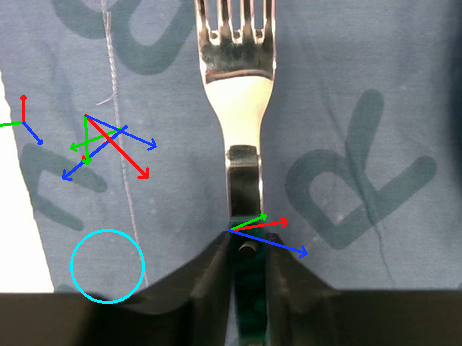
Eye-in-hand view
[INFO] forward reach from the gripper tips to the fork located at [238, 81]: 1.9 cm.
